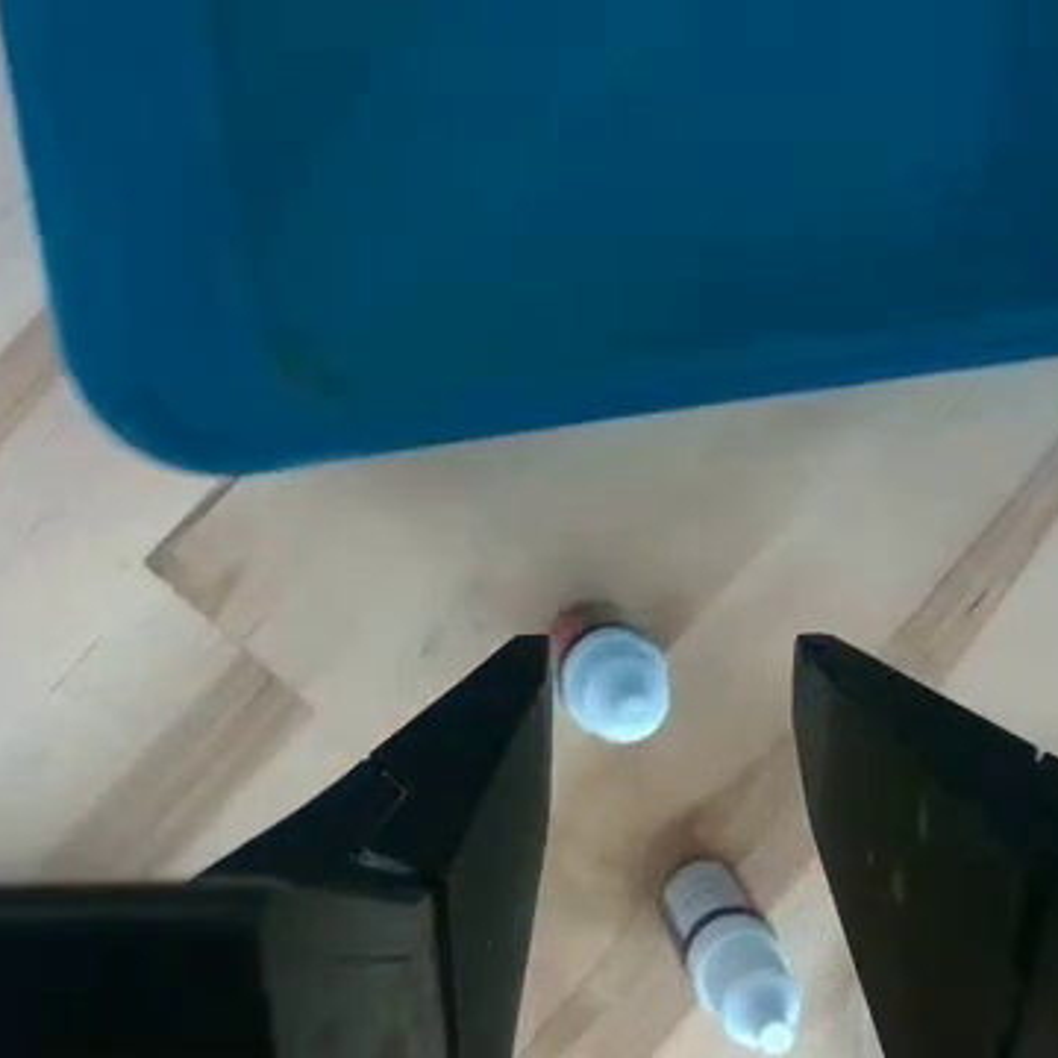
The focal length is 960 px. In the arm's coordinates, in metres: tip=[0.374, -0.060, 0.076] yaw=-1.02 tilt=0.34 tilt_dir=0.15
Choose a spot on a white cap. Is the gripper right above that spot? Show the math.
White cap: at (615, 674)
Where the gripper would land: (619, 622)
Offset right in the picture ≈ -0.002 m
Offset up in the picture ≈ -0.007 m
Picture right, in the arm's axes = (cos(yaw), sin(yaw)) = (cos(-1.02), sin(-1.02)) = (0.523, -0.852)
Picture up, in the arm's axes = (-sin(yaw), cos(yaw)) = (0.852, 0.523)
Move = offset right · picture right + offset up · picture up = -0.002 · (0.523, -0.852) + (-0.007) · (0.852, 0.523) = (-0.007, -0.002) m
Target = tip + move = (0.374, -0.060) + (-0.007, -0.002) = (0.367, -0.062) m
Length of the move = √((-0.007)² + (-0.002)²) = 0.007 m
Lined up (within 0.02 m)? 0.007 < 0.02, so yes
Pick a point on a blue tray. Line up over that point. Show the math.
Blue tray: at (433, 218)
Where the gripper would land: (619, 622)
Offset right in the picture ≈ -0.031 m
Offset up in the picture ≈ 0.073 m
Picture right, in the arm's axes = (cos(yaw), sin(yaw)) = (cos(-1.02), sin(-1.02)) = (0.523, -0.852)
Picture up, in the arm's axes = (-sin(yaw), cos(yaw)) = (0.852, 0.523)
Move = offset right · picture right + offset up · picture up = -0.031 · (0.523, -0.852) + 0.073 · (0.852, 0.523) = (0.046, 0.065) m
Target = tip + move = (0.374, -0.060) + (0.046, 0.065) = (0.420, 0.005) m
Length of the move = √(0.046² + 0.065²) = 0.080 m
Lined up before moving (within 0.02 m)? 0.080 ≥ 0.02, so no
